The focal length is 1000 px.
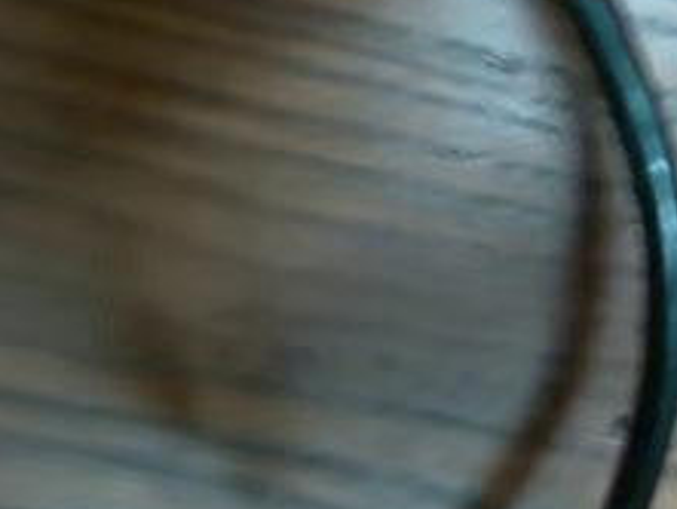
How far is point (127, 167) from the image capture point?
0.327ft

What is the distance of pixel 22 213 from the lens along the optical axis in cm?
10.1

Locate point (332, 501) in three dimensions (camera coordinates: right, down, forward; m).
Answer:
(0.000, 0.028, 0.112)

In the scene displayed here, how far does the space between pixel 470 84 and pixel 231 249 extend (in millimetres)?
29

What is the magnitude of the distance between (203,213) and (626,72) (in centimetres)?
4.4

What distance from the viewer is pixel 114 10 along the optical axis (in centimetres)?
9.5

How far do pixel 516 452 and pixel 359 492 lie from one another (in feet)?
0.06

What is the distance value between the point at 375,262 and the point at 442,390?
0.02 m

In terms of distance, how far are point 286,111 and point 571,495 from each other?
0.177 ft

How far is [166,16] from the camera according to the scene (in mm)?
95

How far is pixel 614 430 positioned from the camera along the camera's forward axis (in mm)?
109

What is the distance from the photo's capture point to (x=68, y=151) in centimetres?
9.9

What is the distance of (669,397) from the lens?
0.11m

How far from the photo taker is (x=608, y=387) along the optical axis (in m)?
0.11

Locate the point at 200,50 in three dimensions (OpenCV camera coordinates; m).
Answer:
(-0.012, -0.019, 0.096)

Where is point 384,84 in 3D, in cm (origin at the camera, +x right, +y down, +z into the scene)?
(0.5, -1.6, 9.7)

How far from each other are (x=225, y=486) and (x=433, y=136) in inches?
1.76

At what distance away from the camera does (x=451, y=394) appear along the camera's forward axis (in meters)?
0.11
